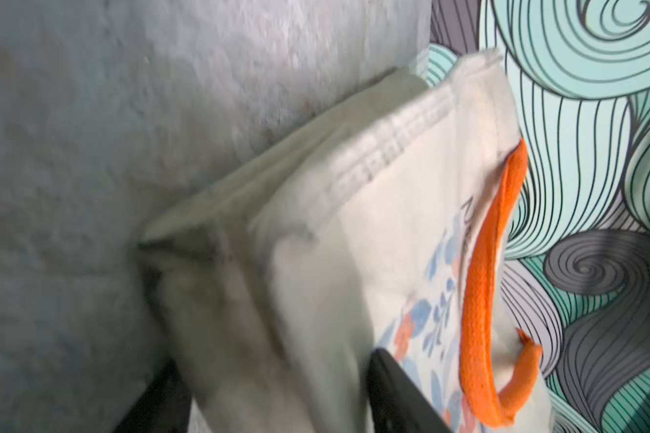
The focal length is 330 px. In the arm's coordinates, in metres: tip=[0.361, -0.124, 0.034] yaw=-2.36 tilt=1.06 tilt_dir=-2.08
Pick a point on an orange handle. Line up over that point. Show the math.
Orange handle: pixel (485, 279)
Where the gripper would land: (280, 357)
Error right in the picture ~ 0.108 m
Error up in the picture ~ -0.016 m, ignoring height (the point only appears above the landing spot because of the viewpoint)
Picture right, in the arm's axes = (cos(yaw), sin(yaw)) = (cos(-2.36), sin(-2.36)) = (-0.710, -0.704)
Picture up, in the arm's axes = (-sin(yaw), cos(yaw)) = (0.704, -0.710)
Move = error right * picture right + error up * picture up = 0.108 * (-0.710, -0.704) + (-0.016) * (0.704, -0.710) = (-0.088, -0.065) m
Target = tip + move = (0.361, -0.124) + (-0.088, -0.065) = (0.273, -0.189) m
Distance to move = sqrt((-0.088)**2 + (-0.065)**2) = 0.109 m
Already lined up (within 0.02 m)? 0.109 >= 0.02, so no
